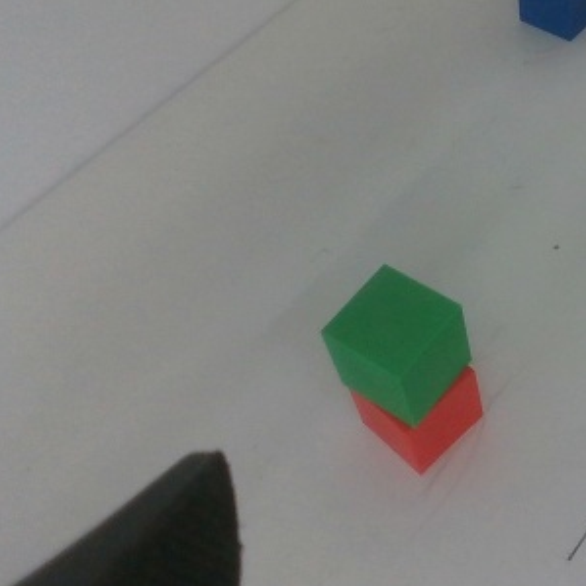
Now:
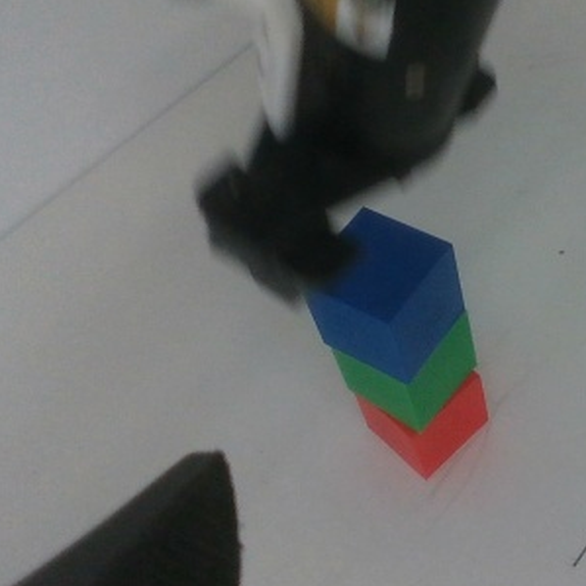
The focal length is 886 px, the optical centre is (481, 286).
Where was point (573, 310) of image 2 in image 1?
[568, 306]
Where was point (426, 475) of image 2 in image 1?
[420, 470]
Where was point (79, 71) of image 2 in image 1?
[72, 67]
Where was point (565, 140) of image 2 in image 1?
[560, 135]
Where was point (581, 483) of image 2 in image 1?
[575, 478]
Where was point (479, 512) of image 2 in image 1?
[474, 507]
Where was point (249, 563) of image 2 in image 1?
[245, 559]
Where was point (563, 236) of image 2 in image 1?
[558, 231]
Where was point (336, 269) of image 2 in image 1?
moved
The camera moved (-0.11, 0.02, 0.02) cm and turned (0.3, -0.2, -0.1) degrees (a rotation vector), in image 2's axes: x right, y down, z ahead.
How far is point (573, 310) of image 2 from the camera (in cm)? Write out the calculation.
Match in image 1: (568, 306)
Lens distortion: small
Corrected for the turn = (568, 306) rotated by (-0.3, 0.2, 0.1) degrees = (571, 311)
Disparity in x = 571 − 573 = -2 px, too small to triangulate
Estimated depth ≈ 56.5 cm
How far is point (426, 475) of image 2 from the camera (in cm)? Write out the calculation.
Match in image 1: (420, 470)
Lens distortion: small
Corrected for the turn = (420, 470) rotated by (-0.3, 0.2, 0.1) degrees = (423, 475)
Disparity in x = 423 − 426 = -3 px, too small to triangulate
Estimated depth ≈ 49.2 cm
